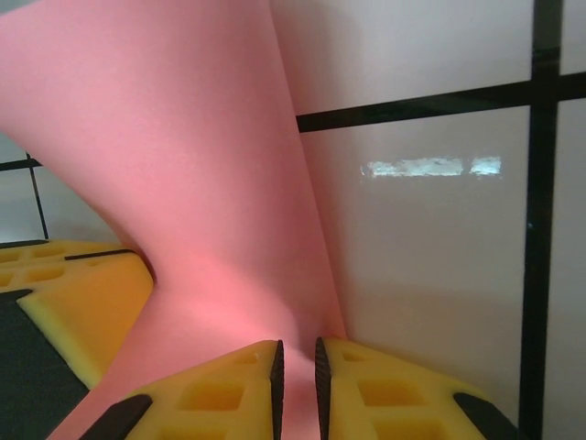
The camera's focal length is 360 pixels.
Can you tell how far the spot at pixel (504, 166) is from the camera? Approximately 63mm
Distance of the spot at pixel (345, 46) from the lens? Approximately 75mm
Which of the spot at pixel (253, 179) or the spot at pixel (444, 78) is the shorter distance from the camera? The spot at pixel (444, 78)
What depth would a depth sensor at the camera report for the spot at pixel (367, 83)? Approximately 74mm
